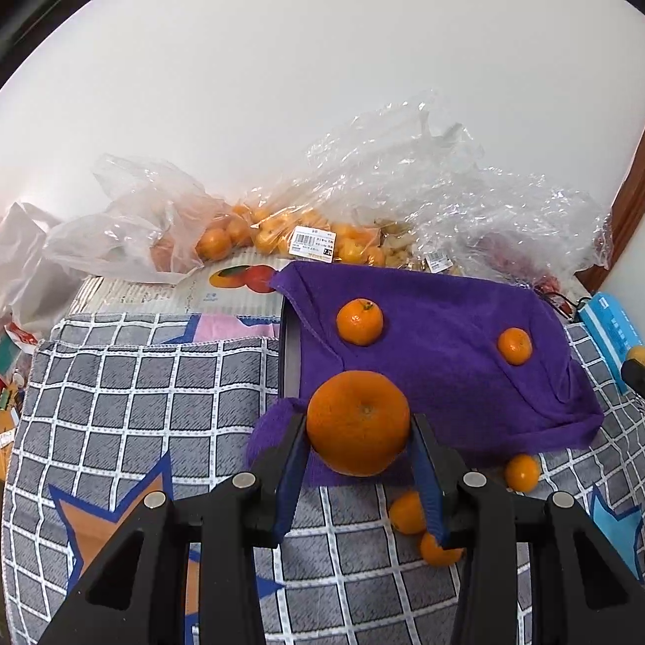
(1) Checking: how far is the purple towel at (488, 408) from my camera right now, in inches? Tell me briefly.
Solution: In camera coordinates, the purple towel at (488, 408) has a depth of 10.7 in.
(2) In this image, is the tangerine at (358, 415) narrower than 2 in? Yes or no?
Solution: Yes.
